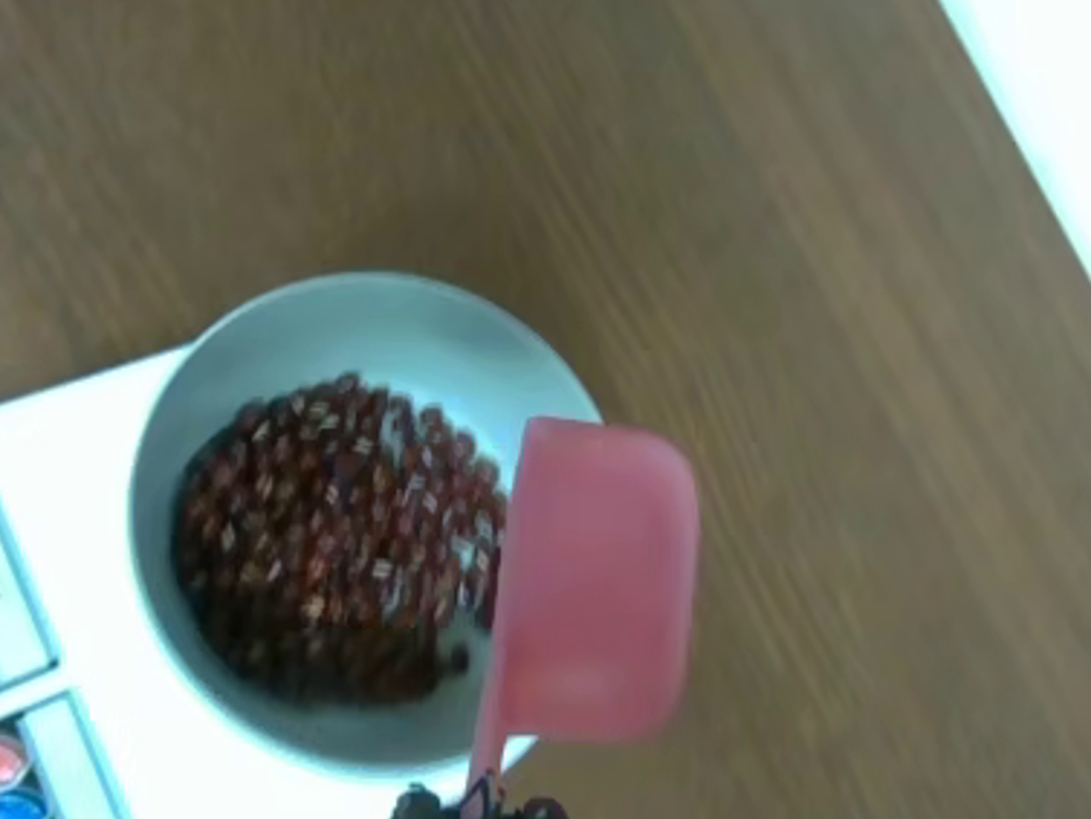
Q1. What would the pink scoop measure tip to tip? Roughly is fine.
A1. Estimated 4 cm.

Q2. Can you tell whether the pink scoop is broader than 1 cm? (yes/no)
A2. Yes

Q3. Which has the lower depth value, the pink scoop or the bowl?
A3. The pink scoop is nearer.

